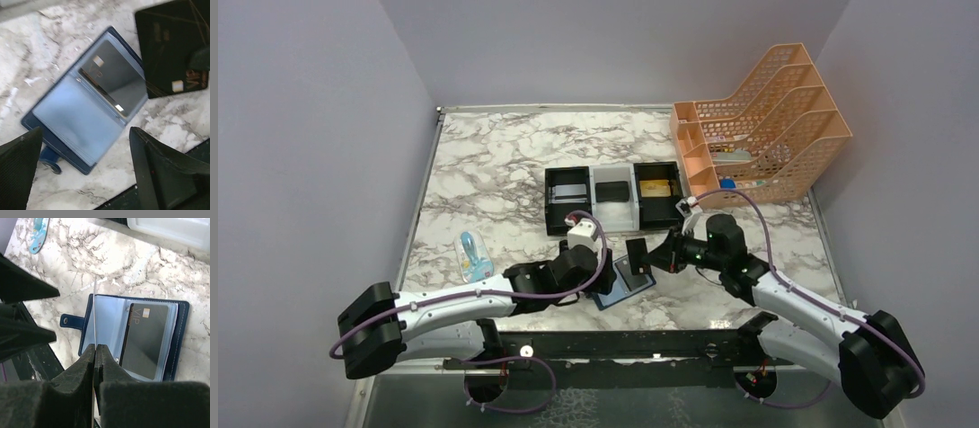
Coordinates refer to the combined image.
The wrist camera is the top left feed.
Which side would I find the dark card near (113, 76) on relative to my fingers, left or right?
right

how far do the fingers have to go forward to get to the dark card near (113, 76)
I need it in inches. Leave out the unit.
3.8

